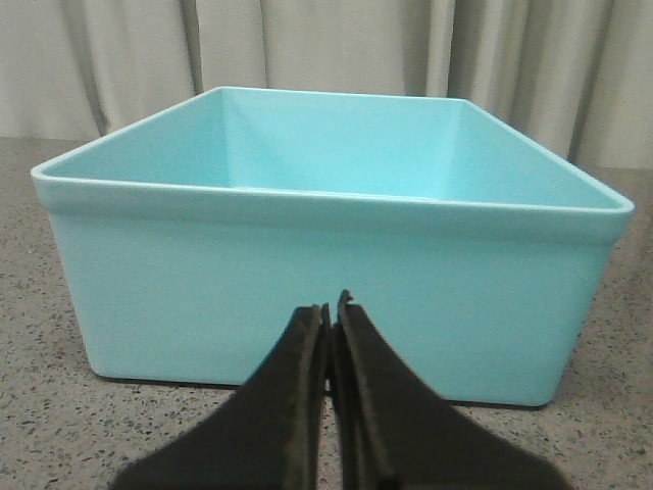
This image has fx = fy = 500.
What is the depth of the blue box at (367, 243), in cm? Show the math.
True span ≈ 22.1 cm
Opposite edges: (51, 222), (606, 260)
Span in pixels = √((606 − 51)² + (260 − 222)²) = 556 px
Distance = focal length × true span ÷ span in pixels = 500 × 22.1 ÷ 556 = 19.9 cm
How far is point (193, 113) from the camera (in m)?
0.397
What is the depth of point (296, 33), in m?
0.642
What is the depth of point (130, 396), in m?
0.231
